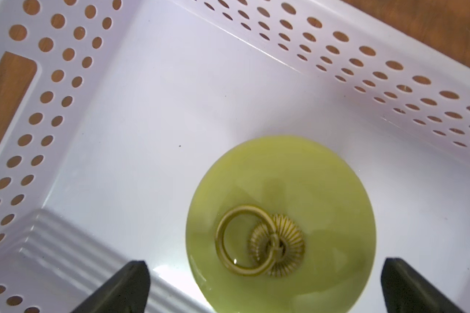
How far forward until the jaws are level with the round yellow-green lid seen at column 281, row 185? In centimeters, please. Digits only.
1.7
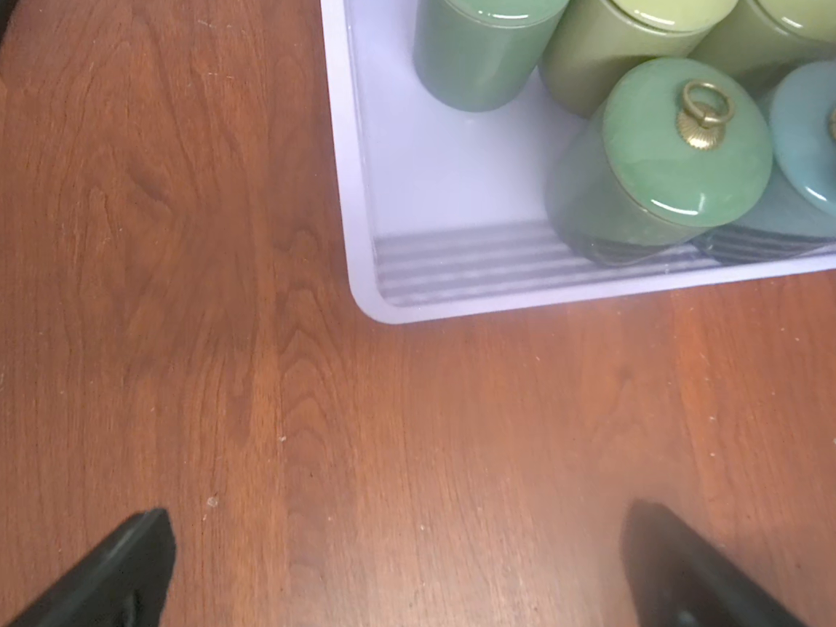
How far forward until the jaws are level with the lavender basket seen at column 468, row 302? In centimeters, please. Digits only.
11.1
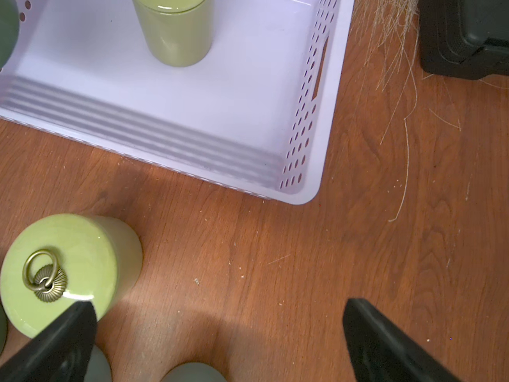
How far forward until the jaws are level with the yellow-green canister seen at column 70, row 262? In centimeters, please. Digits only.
6.5
